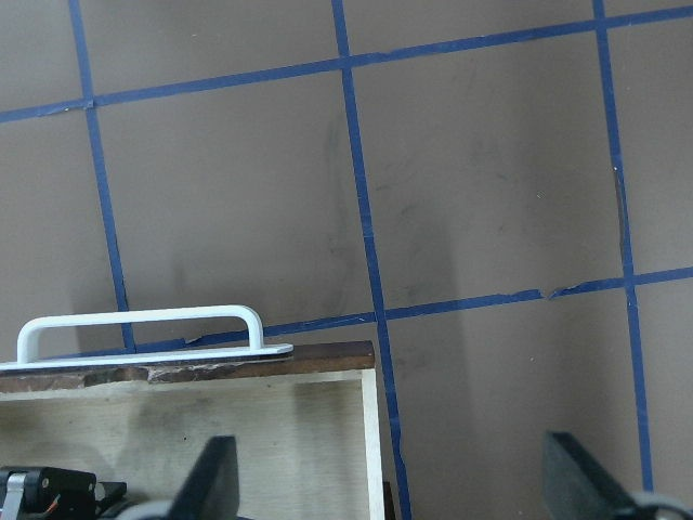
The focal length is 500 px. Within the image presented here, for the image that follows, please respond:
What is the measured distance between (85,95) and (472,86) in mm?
364

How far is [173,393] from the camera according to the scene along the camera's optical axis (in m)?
0.377

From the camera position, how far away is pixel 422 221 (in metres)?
0.479

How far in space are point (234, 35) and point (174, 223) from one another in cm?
18.5

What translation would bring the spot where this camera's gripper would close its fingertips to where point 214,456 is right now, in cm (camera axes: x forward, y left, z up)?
(-3.0, 4.7, 0.7)

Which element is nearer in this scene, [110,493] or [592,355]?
[110,493]

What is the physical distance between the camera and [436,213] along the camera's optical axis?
47.9cm

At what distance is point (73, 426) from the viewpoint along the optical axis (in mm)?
378

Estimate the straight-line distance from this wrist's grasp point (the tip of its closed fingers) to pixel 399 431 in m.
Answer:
0.354

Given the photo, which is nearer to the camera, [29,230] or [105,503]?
[105,503]

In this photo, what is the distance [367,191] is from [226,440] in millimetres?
361

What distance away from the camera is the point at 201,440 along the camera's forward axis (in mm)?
378

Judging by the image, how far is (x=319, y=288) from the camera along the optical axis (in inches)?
19.11

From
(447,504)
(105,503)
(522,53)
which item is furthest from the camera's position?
(447,504)

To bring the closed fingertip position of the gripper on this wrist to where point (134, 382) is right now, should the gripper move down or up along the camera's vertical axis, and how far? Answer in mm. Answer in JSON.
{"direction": "down", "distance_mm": 22}

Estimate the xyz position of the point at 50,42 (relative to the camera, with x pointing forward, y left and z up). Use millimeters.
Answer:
(467, 278, 205)

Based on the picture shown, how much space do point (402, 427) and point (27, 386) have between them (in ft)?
1.060

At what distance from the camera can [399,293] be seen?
0.485 metres

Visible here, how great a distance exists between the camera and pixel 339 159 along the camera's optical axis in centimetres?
47.5

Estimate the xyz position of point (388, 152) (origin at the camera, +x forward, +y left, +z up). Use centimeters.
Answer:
(47.5, -3.8, 10.4)

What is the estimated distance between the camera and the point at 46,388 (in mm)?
311

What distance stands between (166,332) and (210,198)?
0.137 metres

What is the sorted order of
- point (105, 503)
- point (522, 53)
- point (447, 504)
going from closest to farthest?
point (105, 503), point (522, 53), point (447, 504)

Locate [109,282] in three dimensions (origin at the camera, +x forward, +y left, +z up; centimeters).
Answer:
(48.7, 23.1, -2.0)

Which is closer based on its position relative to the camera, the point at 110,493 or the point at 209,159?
the point at 110,493

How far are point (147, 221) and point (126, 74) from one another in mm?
139

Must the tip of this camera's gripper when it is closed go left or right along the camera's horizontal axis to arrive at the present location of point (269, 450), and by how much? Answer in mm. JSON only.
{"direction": "left", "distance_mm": 71}
